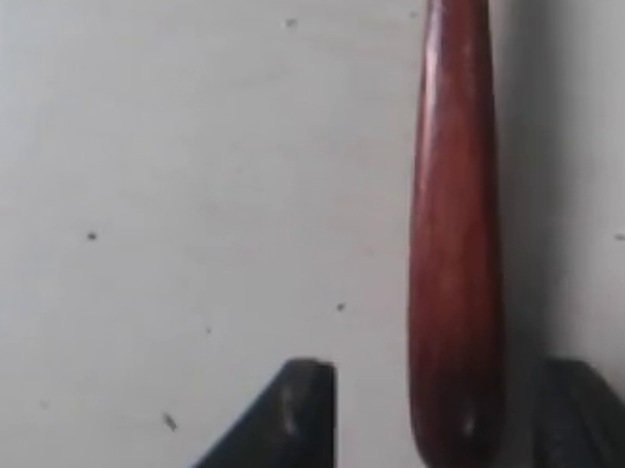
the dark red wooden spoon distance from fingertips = 15 millimeters
